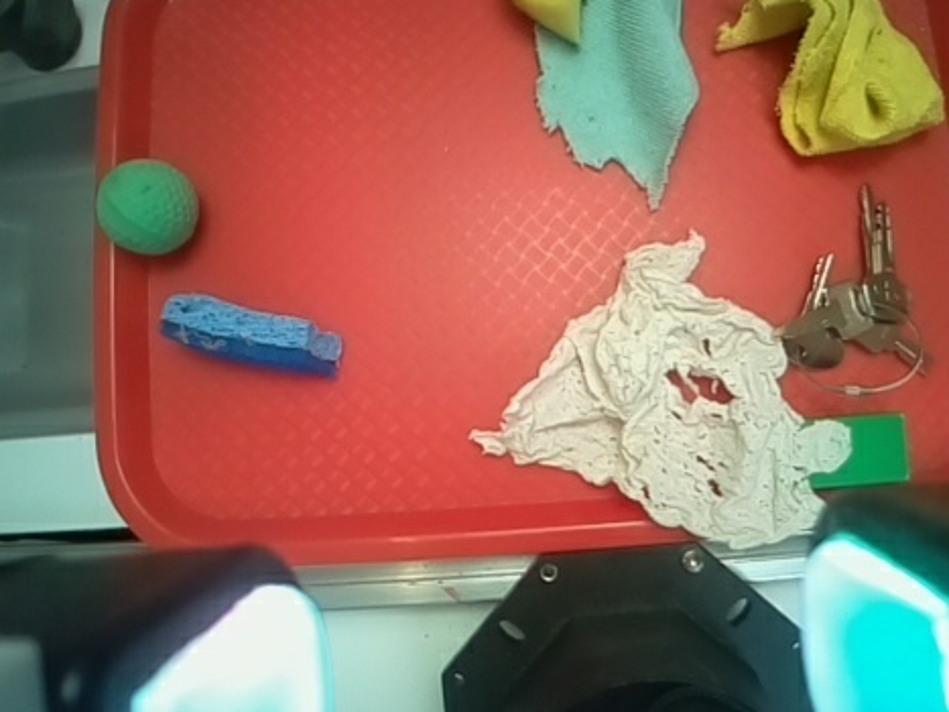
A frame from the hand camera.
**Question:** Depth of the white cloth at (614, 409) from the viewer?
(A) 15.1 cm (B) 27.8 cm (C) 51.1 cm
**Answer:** (B) 27.8 cm

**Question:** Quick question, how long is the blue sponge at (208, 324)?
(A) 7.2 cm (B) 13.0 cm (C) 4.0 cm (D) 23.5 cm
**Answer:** (A) 7.2 cm

